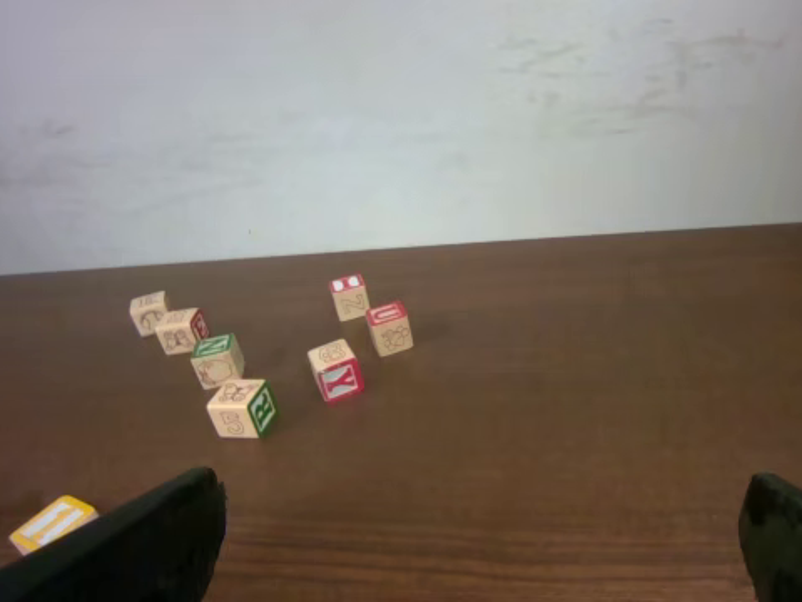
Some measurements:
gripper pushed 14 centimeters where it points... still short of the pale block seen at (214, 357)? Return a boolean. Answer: True
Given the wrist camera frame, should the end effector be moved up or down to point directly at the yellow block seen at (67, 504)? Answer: down
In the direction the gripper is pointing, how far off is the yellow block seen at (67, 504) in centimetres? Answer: 15.0
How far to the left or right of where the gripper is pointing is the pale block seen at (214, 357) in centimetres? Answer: left 20.9
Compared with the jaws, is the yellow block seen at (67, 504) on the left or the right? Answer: left
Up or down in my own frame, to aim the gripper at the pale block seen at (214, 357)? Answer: down
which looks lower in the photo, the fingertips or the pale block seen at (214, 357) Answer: The fingertips
